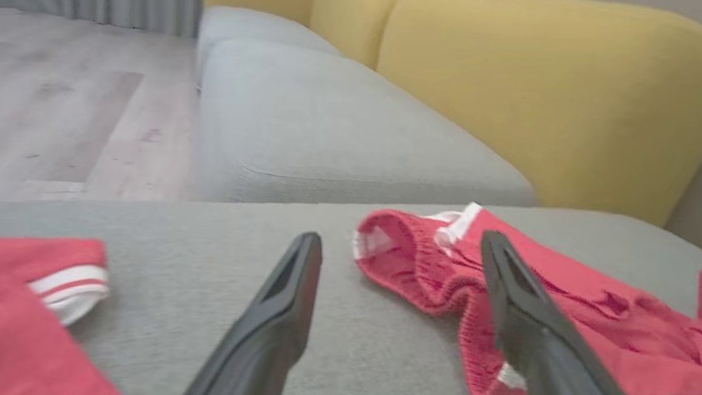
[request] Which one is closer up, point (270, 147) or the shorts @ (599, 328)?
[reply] shorts @ (599, 328)
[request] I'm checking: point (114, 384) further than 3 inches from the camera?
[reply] yes
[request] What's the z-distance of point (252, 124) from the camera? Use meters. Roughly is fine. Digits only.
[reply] 0.65
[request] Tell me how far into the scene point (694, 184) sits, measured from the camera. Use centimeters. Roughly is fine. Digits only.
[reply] 76
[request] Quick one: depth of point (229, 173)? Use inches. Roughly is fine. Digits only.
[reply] 22
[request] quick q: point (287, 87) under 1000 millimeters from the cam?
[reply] yes
